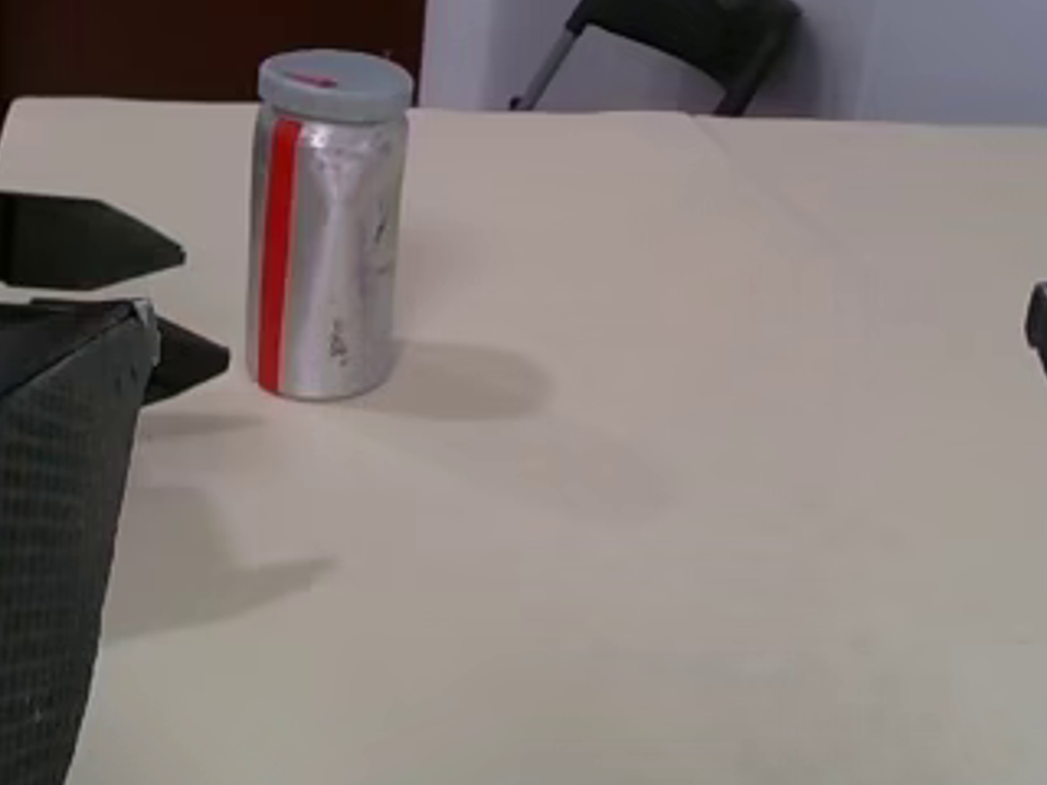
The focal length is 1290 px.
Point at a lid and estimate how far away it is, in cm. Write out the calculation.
Position in the image: (335, 86)
Edge pixels: (259, 77), (412, 94)
Size in pixels = √((412 - 259)² + (94 - 77)²) = 154 px
Physical size ≈ 4.8 cm
Depth = focal length · physical size / size in pixels = 1290 · 4.8 / 154 = 40.2 cm
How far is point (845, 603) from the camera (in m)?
0.366
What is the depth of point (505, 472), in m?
0.411
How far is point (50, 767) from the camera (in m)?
0.079
